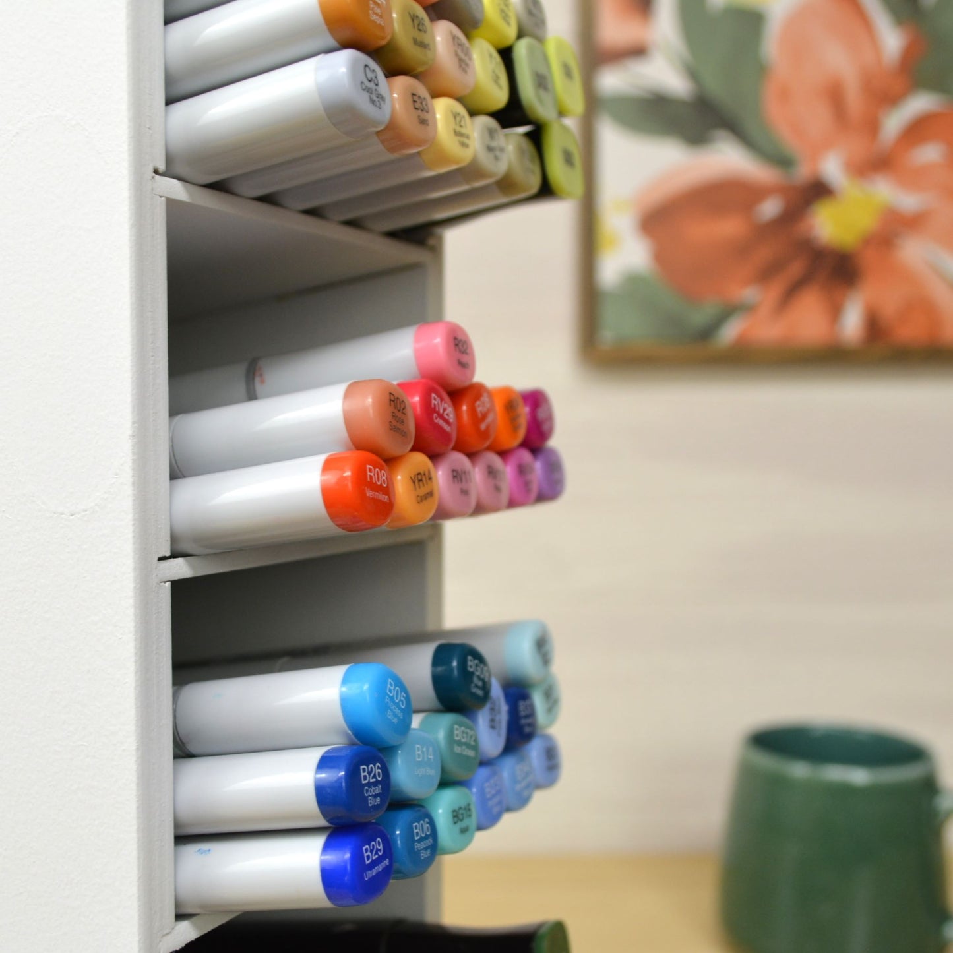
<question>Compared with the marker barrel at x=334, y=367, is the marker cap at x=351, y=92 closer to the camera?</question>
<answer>yes</answer>
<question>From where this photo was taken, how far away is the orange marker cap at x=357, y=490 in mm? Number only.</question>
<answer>293</answer>
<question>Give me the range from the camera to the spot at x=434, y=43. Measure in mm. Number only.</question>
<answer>312</answer>
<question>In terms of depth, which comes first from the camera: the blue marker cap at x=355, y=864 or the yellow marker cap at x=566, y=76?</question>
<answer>blue marker cap</answer>
